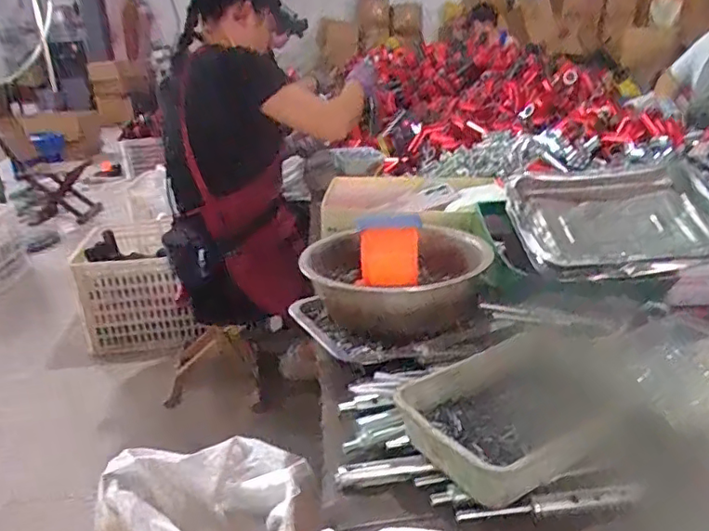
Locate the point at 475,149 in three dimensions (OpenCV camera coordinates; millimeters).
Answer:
(268, -257, 1264)

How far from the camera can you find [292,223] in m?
1.567

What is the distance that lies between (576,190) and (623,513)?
46.7cm

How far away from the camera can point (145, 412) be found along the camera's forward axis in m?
1.856

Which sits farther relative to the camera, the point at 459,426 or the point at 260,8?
the point at 260,8

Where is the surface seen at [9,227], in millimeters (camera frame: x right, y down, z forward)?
(-1537, -168, 2553)

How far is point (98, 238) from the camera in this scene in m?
2.070

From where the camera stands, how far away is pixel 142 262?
182.5 centimetres

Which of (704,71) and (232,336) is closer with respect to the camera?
(232,336)

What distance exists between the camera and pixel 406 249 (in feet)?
2.086

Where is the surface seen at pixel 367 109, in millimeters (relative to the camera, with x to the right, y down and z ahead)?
(42, -513, 1865)

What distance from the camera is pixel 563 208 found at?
2.499 feet

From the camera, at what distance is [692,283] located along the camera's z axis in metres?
0.701

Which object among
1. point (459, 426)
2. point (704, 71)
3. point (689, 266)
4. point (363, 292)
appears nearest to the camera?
point (459, 426)

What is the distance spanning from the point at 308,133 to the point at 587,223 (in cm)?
110.3

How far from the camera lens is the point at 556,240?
2.379 feet

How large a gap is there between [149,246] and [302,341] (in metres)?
0.994

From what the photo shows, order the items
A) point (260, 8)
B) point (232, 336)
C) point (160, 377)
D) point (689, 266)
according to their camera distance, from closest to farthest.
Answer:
point (689, 266) < point (260, 8) < point (232, 336) < point (160, 377)

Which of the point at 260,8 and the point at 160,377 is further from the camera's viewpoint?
the point at 160,377

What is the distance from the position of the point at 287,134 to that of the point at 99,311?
86.2 cm

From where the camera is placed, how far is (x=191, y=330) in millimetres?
1868

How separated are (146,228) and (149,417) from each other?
0.731 metres

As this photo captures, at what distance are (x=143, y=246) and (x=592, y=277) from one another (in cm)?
196.4
